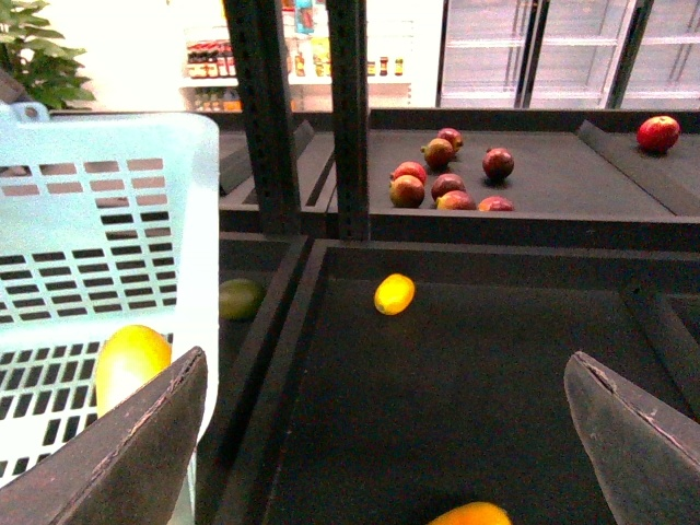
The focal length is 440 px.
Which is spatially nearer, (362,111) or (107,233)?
(107,233)

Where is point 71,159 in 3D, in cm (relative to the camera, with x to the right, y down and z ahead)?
(-20.6, -8.0, 31.8)

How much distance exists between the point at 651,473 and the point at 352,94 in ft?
2.044

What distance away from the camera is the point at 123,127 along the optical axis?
31.5 cm

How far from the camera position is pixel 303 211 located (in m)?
0.787

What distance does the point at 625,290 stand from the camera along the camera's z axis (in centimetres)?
75.0

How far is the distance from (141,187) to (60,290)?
0.411ft

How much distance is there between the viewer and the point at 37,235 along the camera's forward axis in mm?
346

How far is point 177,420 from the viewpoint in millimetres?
84

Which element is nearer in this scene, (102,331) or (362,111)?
(102,331)

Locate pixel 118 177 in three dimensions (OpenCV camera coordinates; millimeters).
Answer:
(-179, -70, 334)

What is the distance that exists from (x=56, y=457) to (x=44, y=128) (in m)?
0.321

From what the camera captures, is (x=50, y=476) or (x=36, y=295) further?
(x=36, y=295)

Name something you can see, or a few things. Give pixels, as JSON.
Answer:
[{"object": "orange fruit", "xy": [470, 514]}]

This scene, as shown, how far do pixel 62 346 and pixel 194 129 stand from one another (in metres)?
0.242

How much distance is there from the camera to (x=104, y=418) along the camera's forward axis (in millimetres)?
74

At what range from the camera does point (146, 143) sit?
0.326 meters

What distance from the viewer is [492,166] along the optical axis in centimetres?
113.5
